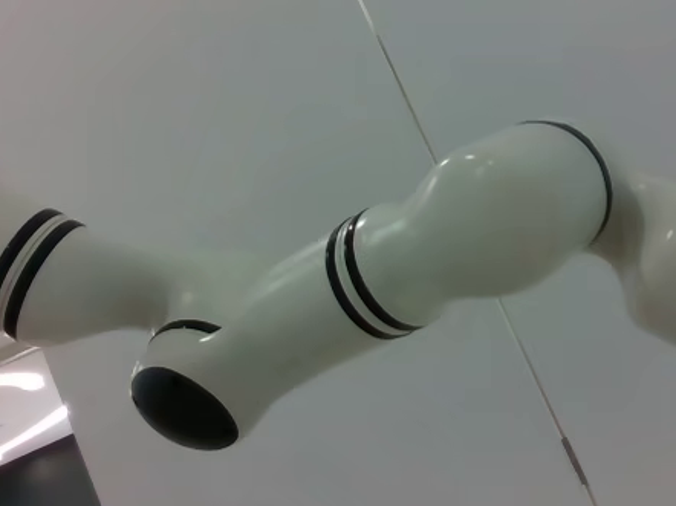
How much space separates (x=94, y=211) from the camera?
902 millimetres

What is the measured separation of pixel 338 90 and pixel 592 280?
0.311 meters

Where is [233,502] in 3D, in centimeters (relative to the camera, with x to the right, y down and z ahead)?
(-9.4, 22.5, 84.0)

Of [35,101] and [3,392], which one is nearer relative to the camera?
[35,101]

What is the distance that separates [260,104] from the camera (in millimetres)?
923

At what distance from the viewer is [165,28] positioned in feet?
3.091

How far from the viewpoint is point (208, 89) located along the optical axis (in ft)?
3.044

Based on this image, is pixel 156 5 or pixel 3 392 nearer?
pixel 156 5

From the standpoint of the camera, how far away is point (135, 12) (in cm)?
94.6

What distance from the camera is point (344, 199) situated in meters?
0.901

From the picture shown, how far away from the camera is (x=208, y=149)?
0.915 metres

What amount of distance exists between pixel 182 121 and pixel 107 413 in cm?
28.9

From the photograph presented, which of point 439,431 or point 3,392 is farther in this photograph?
point 3,392

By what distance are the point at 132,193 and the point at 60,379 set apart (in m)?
0.188

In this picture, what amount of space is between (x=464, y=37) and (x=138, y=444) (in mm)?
505

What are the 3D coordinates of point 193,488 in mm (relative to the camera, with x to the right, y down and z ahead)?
(-130, 213, 843)

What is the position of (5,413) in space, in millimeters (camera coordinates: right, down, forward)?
(-1163, 564, 3317)

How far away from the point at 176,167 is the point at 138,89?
0.089 meters

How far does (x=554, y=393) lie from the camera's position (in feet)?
2.817

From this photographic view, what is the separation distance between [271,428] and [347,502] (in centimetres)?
9.7

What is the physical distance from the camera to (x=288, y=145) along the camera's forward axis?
91.4 cm
